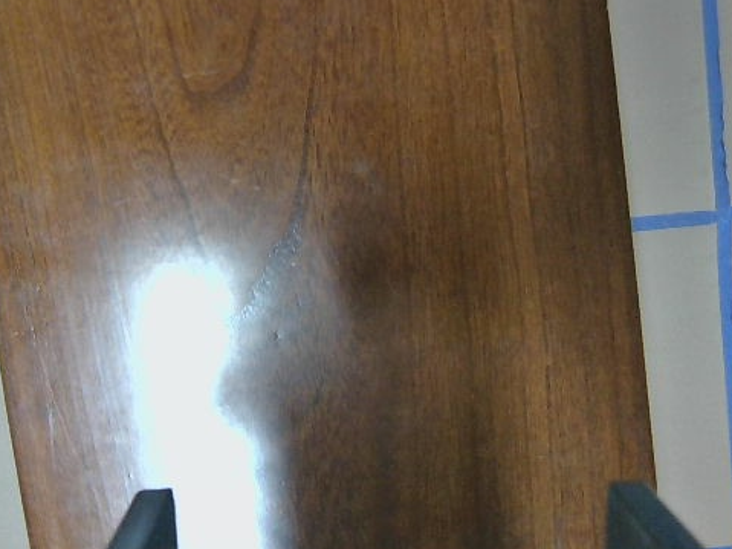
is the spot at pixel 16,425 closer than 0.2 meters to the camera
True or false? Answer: false
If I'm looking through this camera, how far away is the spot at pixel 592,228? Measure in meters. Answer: Estimated at 0.282 meters.
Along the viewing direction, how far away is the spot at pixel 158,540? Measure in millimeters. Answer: The depth is 133 millimeters.
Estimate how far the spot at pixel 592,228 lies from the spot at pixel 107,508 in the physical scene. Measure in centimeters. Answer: Approximately 22.7 centimeters.
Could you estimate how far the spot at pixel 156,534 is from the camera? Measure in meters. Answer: Around 0.133 meters.
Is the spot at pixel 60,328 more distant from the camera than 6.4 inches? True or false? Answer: true
